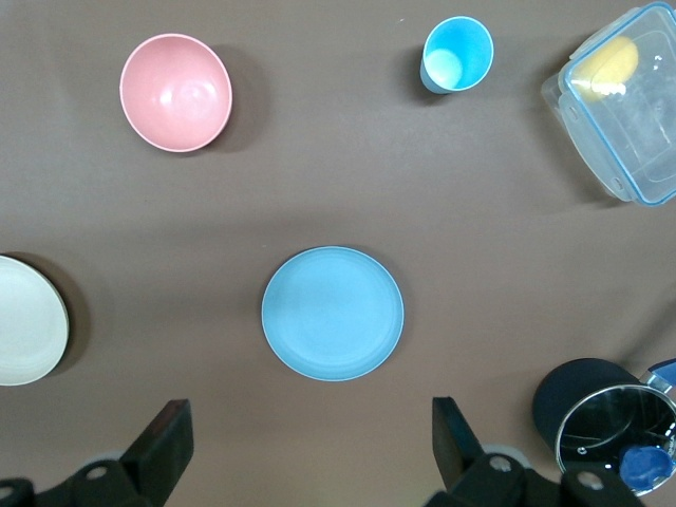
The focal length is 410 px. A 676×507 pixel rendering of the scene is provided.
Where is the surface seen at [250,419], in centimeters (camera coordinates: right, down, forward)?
(-13.9, 25.6, 63.2)

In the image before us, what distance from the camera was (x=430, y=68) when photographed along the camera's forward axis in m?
0.524

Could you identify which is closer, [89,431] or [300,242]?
[300,242]

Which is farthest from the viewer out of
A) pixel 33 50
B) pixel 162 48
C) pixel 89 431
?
pixel 89 431

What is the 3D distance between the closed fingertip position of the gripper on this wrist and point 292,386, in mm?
481

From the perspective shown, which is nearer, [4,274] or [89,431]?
[4,274]

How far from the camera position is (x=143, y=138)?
1.823ft

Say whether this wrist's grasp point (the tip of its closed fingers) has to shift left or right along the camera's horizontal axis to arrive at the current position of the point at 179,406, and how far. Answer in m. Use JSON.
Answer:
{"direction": "left", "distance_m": 0.046}

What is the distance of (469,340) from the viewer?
598 mm

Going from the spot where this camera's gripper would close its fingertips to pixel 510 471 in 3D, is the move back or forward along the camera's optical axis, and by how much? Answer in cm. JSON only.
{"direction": "back", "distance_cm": 6.3}

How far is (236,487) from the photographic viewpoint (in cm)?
65.7

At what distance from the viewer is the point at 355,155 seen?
1.811 ft

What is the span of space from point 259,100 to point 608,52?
42.4 cm

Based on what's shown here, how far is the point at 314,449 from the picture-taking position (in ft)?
2.100

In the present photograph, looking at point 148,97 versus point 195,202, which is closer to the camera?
point 148,97

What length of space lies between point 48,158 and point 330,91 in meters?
0.403

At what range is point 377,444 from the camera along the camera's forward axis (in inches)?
25.02

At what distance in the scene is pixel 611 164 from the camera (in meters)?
0.487

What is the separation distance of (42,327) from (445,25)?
2.223 feet

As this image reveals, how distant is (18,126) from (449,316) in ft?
2.156

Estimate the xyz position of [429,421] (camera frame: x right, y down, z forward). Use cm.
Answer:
(13.6, 25.6, 62.6)

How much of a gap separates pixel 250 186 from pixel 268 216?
0.155 ft

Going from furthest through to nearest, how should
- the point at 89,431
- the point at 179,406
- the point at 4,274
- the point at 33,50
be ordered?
1. the point at 89,431
2. the point at 4,274
3. the point at 33,50
4. the point at 179,406

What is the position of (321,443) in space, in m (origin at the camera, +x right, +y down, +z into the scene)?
(-0.030, 0.294, 0.637)

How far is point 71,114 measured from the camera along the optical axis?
55.1 cm

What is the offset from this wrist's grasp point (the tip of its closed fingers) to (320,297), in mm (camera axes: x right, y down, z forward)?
(-18, 1, 425)

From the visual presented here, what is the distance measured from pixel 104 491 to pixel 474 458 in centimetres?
9.4
